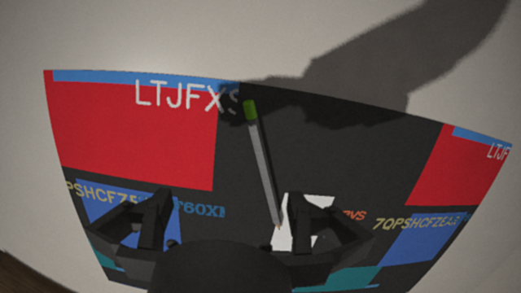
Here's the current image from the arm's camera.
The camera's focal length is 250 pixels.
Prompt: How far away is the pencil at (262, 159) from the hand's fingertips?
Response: 2.4 inches, roughly.

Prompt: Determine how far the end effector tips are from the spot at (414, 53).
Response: Distance is 6.9 inches.

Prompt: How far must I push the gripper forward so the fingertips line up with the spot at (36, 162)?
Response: It's 2.6 inches.

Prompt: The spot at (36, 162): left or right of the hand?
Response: left

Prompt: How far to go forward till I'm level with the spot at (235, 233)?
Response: Looks like 2.6 inches.

